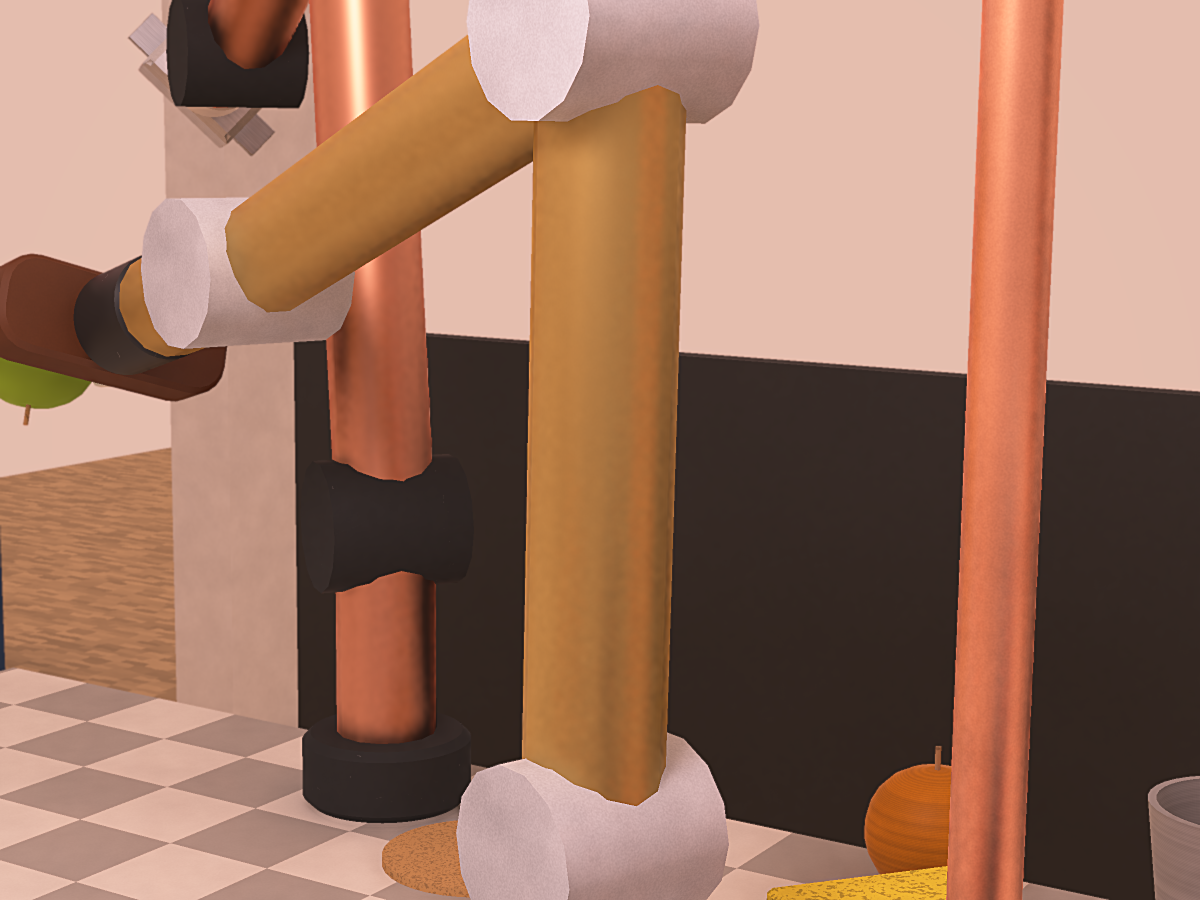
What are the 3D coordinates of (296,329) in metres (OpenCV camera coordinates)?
(-0.127, -0.051, 0.841)

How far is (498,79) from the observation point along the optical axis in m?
0.619

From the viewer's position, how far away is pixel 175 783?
1.010m

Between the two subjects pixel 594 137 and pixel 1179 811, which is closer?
pixel 594 137

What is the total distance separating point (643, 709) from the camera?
0.646 m

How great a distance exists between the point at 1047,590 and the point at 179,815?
50.9cm

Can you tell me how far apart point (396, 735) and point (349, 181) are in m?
0.336

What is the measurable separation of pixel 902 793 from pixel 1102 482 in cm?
34.4

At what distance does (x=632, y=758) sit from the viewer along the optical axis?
2.120ft

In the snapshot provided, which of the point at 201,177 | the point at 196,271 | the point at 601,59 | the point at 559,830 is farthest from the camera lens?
the point at 201,177

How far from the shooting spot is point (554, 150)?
24.28 inches

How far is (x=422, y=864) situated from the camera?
35.08 inches

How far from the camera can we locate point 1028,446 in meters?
0.587

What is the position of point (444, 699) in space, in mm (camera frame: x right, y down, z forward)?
(-109, 175, 1405)

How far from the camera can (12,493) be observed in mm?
5871

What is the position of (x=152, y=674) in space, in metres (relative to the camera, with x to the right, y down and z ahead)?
(-0.878, 0.440, 3.935)

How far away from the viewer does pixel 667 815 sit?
0.654 m

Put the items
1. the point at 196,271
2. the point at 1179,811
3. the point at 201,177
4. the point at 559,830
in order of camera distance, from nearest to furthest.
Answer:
the point at 559,830
the point at 1179,811
the point at 196,271
the point at 201,177

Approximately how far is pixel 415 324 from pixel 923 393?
361mm

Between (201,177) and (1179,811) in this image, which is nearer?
(1179,811)

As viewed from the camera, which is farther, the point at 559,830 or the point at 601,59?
the point at 559,830

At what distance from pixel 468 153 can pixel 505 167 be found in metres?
0.014

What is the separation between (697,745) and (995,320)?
2.477ft
